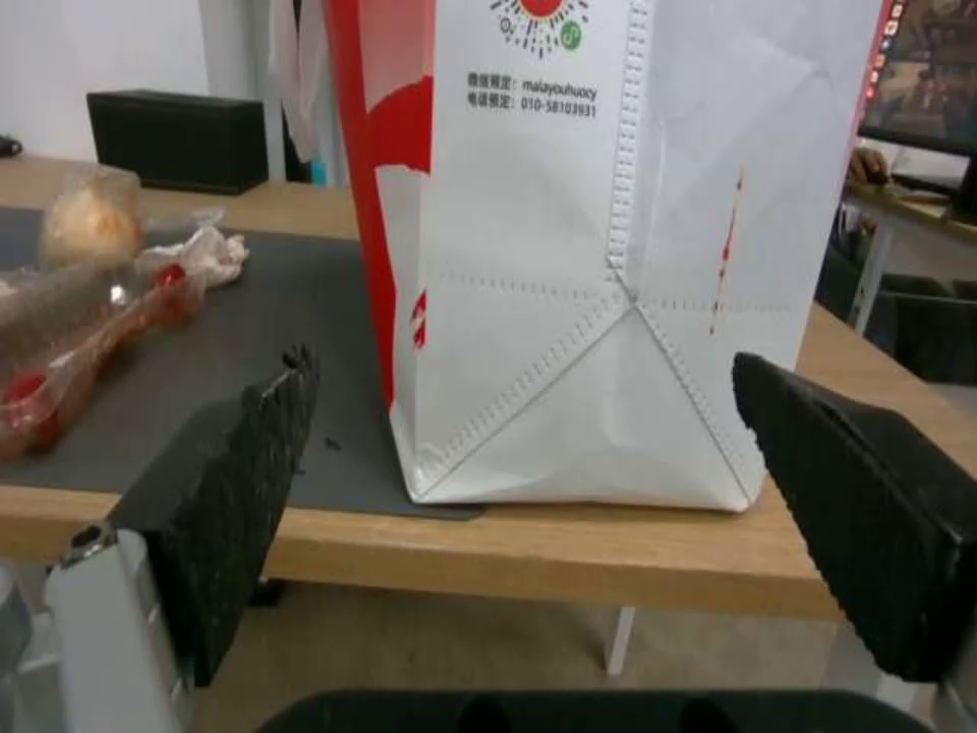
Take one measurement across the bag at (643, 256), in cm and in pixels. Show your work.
Physical span ≈ 23.9 cm
Edge pixels: (363, 256), (823, 256)
Span in the image = 823 − 363 = 460 px
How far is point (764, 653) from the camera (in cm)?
118.7
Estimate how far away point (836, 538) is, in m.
0.090
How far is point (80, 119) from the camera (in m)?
0.835
